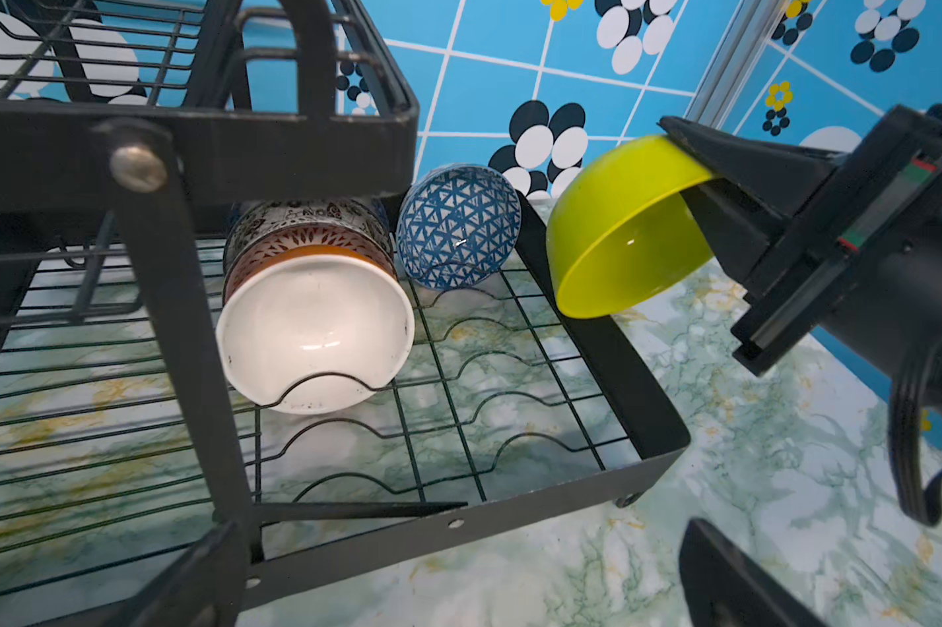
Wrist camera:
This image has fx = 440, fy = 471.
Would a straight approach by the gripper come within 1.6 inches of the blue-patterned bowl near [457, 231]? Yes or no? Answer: No.
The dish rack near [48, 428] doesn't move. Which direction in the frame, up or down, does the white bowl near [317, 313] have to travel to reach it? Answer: Down.
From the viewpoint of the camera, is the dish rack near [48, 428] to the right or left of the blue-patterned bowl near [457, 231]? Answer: Left.
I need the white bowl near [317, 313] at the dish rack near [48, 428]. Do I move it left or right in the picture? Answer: Left.
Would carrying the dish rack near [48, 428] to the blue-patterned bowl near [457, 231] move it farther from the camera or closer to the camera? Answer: Farther.
